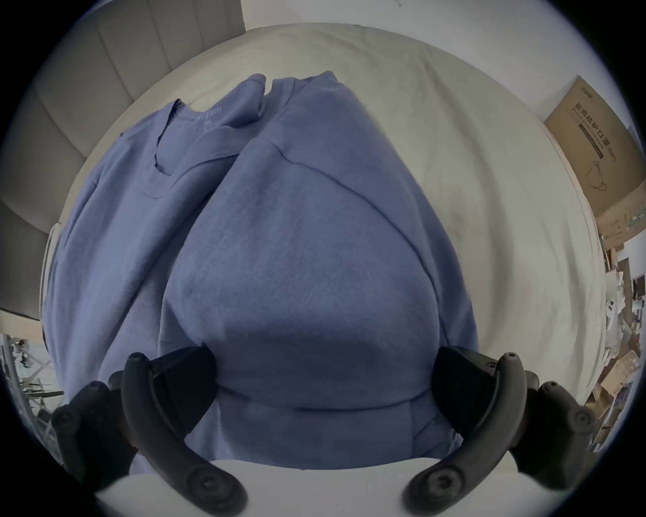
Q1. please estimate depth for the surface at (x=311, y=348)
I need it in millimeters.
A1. 68mm.

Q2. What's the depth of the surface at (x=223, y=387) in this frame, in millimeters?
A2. 70mm.

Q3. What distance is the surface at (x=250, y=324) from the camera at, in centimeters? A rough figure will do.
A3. 7cm.

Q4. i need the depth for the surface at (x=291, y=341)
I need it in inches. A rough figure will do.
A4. 3in.

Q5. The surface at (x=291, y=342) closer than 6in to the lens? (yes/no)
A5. Yes.

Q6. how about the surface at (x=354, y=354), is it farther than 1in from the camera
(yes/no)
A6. Yes.

